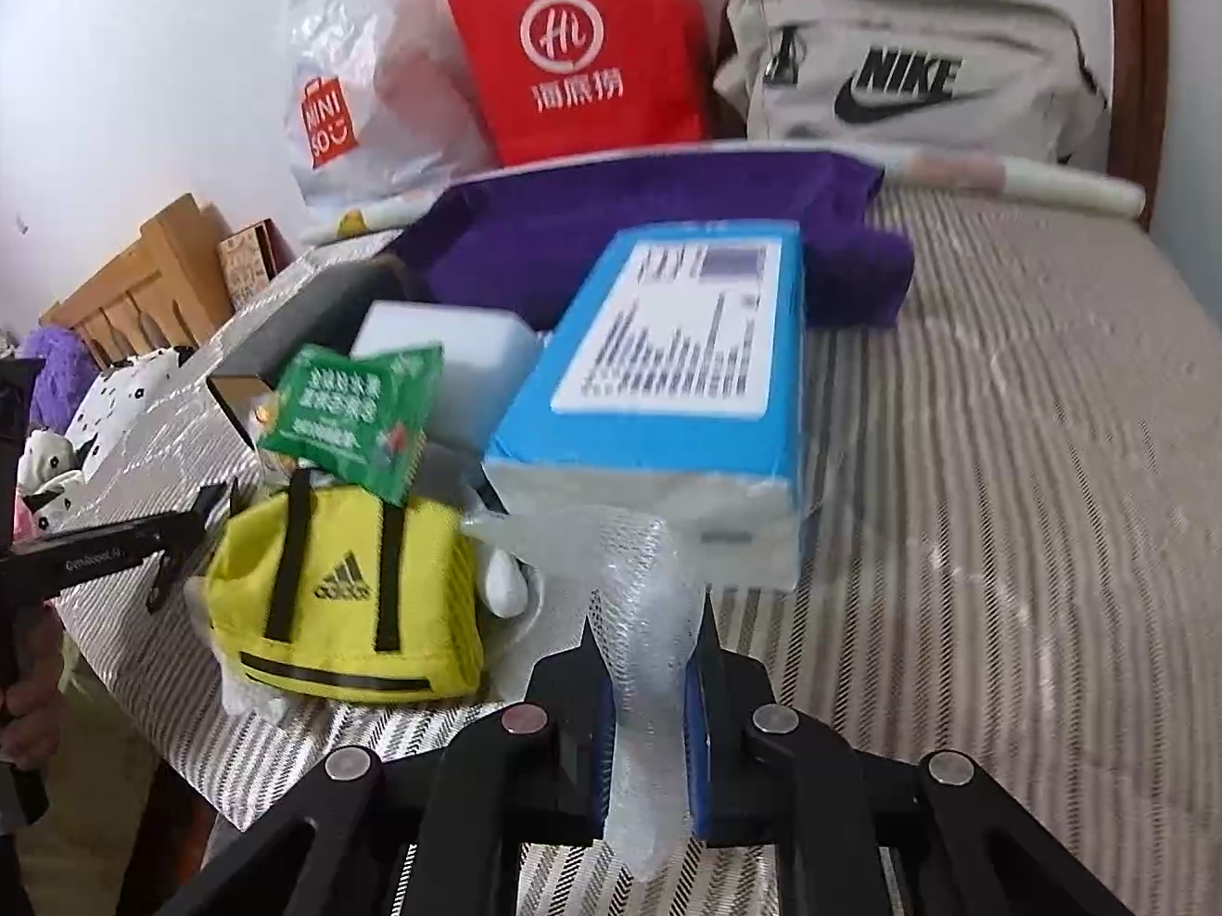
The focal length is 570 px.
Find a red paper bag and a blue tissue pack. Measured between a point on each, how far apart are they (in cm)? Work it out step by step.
Red paper bag: pixel (579, 18), depth ≈ 41.3 cm
Blue tissue pack: pixel (661, 399), depth ≈ 16.2 cm
Difference across the image ≈ 40.5 cm
Depth difference = 41.3 − 16.2 = 25.1 cm
Straight-line distance = √(difference across the image² + depth difference²) = √(40.5² + 25.1²) = 47.6 cm
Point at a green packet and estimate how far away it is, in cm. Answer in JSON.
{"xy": [347, 415], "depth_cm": 20.2}
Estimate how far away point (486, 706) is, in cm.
16.9
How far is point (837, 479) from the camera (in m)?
0.209
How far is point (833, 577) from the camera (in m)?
0.180
